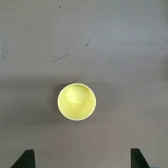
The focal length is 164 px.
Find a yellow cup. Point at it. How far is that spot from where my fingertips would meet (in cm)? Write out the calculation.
Where the fingertips would meet: at (84, 149), depth: about 15.6 cm
Yellow cup: at (76, 101), depth: about 38.2 cm
Forward = object depth - fingertip depth = 38.2 - 15.6 = 22.6 cm
Right of the fingertips: about -3.0 cm
Down from the fingertips: about -3.3 cm
Distance = sqrt(forward^2 + right^2 + down^2) = sqrt(22.6^2 + (-3.0)^2 + (-3.3)^2) = 23.0 cm
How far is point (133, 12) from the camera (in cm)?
37.1
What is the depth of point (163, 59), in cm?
39.6
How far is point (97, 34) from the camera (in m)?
0.378
